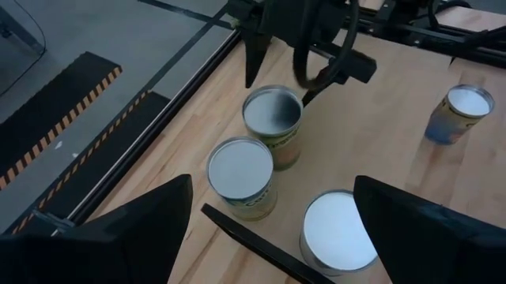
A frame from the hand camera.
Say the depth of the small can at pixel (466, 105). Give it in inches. approx. 16.6 in
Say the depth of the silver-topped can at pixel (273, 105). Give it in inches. approx. 11.3 in
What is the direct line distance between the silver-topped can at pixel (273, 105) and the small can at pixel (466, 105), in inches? approx. 14.1 in
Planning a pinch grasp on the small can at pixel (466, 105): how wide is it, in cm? approx. 6.6 cm
